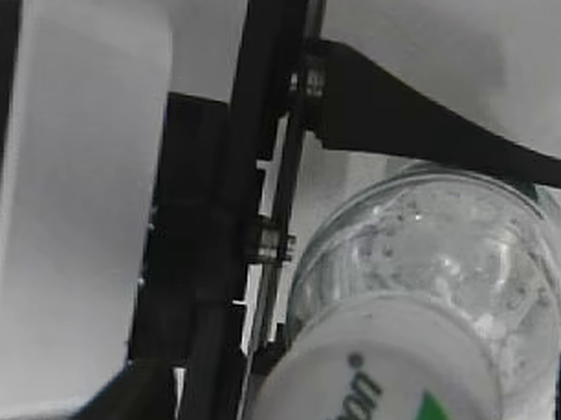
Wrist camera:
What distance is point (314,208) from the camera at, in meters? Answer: 0.288 m
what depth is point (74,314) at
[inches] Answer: 5.5 in
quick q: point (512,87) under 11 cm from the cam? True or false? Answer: false
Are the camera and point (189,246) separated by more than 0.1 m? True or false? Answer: true
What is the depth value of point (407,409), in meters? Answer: 0.107 m
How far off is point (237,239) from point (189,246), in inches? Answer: 0.4 in
